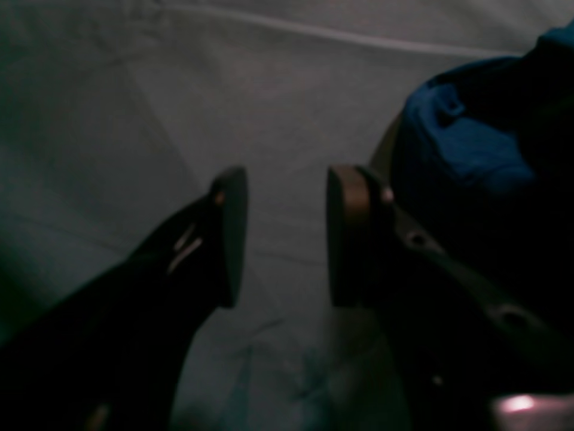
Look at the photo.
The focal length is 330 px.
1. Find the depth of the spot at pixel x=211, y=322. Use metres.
0.180
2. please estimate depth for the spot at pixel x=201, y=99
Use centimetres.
21.5
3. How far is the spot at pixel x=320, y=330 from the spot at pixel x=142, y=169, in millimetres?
142
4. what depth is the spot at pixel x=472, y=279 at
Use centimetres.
6.5
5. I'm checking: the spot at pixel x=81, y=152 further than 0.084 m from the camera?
yes
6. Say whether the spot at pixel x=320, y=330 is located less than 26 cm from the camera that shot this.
yes
